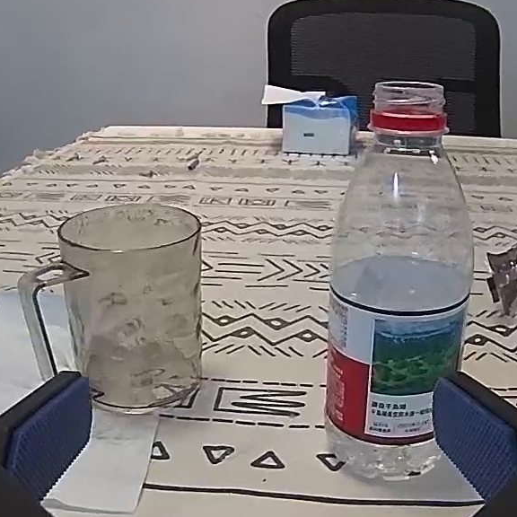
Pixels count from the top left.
Tell me whether the bottle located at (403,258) is left or right of the cup in the image.
=> Right
Is the bottle too broad to fit between fingers with a 3 centimeters opening?
=> Yes
